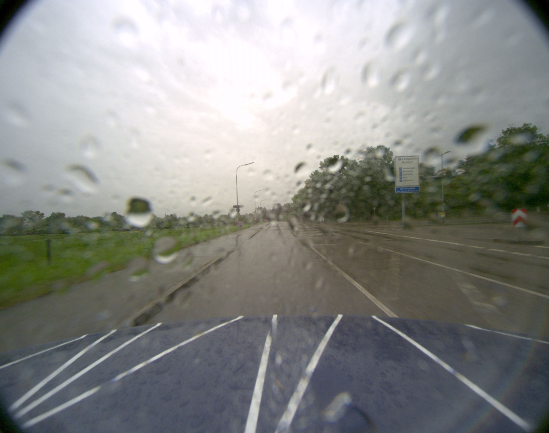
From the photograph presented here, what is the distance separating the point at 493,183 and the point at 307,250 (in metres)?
38.8

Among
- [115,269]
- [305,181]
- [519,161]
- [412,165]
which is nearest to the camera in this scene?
[115,269]

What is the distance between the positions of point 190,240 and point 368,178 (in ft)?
119

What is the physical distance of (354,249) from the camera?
9.28 metres

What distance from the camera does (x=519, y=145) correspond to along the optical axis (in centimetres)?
2836

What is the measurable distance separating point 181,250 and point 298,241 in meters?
7.29

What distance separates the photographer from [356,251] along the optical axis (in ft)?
28.7

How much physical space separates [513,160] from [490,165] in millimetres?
2601

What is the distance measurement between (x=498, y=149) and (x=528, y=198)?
30.5 feet

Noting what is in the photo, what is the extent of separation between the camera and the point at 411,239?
11416 millimetres

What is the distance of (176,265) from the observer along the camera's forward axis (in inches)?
264

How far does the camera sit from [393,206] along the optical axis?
41502mm

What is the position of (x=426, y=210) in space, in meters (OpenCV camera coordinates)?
(28.25, -1.52, 36.07)

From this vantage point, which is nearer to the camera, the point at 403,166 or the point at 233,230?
the point at 403,166

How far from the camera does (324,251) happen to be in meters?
8.94

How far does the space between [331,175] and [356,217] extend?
1166cm

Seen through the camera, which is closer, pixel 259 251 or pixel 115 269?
pixel 115 269

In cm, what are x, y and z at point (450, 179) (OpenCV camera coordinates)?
(4015, -893, 4435)

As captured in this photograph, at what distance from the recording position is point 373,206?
44693 mm

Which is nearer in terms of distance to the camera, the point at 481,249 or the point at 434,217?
the point at 481,249

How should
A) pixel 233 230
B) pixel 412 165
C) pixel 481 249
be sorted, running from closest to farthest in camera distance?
pixel 481 249
pixel 412 165
pixel 233 230

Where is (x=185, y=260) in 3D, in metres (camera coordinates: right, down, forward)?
(-3.46, 1.61, 7.42)

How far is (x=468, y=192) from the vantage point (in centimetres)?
3337
